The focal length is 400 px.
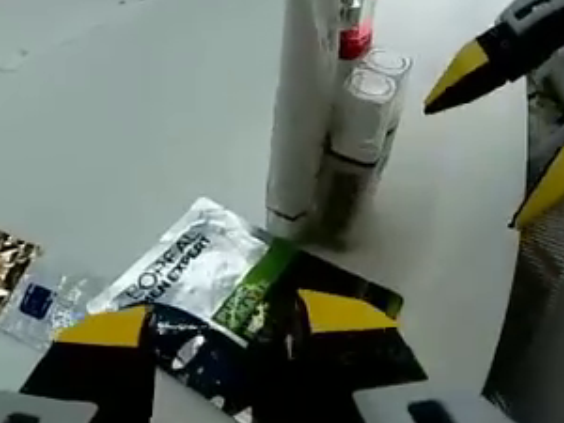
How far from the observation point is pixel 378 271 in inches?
10.31

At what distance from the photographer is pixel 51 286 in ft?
0.744

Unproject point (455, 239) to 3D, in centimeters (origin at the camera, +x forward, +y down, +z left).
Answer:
(28.2, 2.7, -13.1)

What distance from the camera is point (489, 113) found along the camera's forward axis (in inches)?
15.48

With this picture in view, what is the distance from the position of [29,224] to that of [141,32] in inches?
13.21

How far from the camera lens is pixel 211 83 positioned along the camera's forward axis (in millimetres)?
395

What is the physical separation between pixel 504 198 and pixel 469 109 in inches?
5.16

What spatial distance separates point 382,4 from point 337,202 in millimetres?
514

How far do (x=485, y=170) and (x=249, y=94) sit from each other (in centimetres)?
24.4

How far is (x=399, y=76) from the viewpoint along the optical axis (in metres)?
0.198

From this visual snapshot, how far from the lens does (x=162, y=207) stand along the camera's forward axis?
0.282 meters

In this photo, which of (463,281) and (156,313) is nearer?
(156,313)

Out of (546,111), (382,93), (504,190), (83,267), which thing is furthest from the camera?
(546,111)

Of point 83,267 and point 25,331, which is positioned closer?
point 25,331

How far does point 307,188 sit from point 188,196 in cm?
10.4

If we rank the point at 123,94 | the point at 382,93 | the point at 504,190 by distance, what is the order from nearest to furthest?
the point at 382,93, the point at 504,190, the point at 123,94

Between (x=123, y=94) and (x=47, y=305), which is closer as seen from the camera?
(x=47, y=305)

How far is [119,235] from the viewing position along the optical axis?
0.262 metres

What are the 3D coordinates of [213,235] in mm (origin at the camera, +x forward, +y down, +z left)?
(268, 17, 46)

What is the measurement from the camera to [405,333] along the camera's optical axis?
0.233 meters

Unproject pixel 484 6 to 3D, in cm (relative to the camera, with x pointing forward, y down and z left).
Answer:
(65.8, -37.8, -43.3)

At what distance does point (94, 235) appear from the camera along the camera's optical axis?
0.258 metres

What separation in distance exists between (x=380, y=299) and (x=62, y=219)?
0.228 meters
